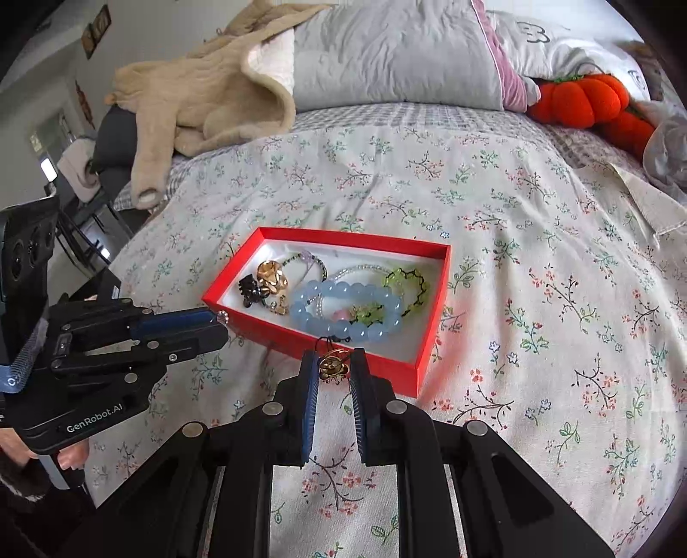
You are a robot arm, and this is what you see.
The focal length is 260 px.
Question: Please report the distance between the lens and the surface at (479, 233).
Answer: About 9.4 inches.

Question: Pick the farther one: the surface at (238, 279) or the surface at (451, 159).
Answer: My answer is the surface at (451, 159).

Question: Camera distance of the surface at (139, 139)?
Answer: Roughly 26.7 inches from the viewpoint.

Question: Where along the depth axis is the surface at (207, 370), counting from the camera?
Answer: It's roughly 8.7 inches from the lens.

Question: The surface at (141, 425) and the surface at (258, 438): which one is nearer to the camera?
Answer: The surface at (258, 438) is nearer the lens.

